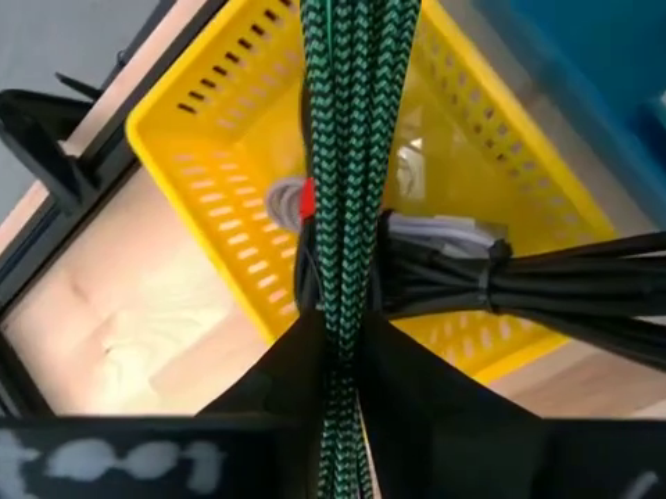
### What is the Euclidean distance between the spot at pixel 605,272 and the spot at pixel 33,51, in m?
approx. 1.429 m

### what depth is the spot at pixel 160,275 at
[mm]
approx. 246 mm

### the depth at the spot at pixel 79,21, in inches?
approx. 42.1 in

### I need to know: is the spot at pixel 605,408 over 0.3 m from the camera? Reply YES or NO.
NO

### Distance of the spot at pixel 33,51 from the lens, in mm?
approx. 1128 mm

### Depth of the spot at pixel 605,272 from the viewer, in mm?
approx. 109 mm

